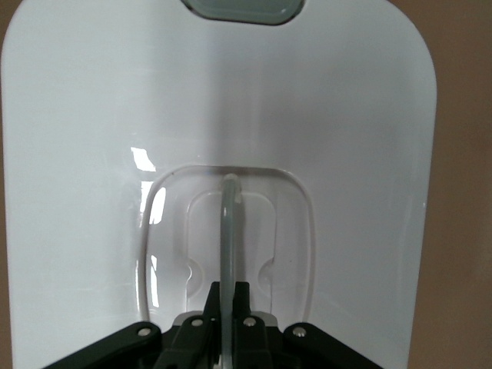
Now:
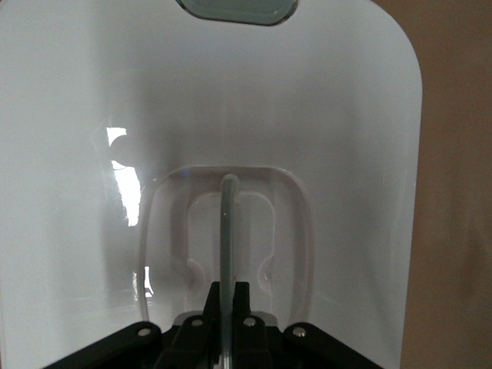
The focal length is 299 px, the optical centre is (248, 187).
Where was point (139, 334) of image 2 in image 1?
on the gripper
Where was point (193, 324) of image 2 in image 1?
on the gripper
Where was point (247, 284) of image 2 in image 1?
on the gripper
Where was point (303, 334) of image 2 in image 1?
on the gripper
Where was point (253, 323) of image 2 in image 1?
on the gripper
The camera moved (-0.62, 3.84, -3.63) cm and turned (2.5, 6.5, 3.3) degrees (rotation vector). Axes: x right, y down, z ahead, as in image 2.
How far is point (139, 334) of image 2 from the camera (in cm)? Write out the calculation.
In image 1: it moves with the camera, so can't triangulate
Depth ≈ 10.8 cm
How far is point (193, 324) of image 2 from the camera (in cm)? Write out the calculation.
In image 1: it moves with the camera, so can't triangulate
Depth ≈ 11.7 cm
